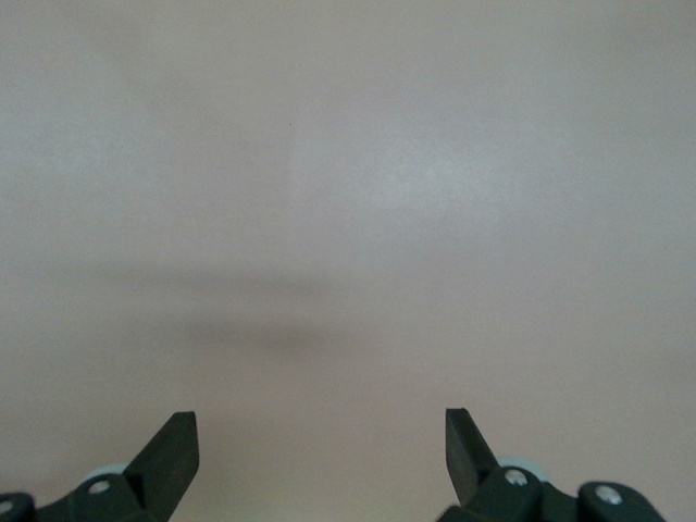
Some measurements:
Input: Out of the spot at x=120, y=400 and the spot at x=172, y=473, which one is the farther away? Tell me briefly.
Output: The more distant is the spot at x=120, y=400.
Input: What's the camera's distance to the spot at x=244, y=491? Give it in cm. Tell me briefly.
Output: Depth: 66.7 cm.
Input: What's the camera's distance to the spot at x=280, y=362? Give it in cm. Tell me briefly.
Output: Somewhere near 64.1 cm.
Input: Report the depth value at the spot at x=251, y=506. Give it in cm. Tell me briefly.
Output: Around 67.0 cm.
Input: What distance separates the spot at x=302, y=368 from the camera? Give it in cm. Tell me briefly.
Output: Maybe 64.1 cm.
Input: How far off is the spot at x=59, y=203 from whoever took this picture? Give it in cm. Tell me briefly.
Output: Approximately 61.8 cm.
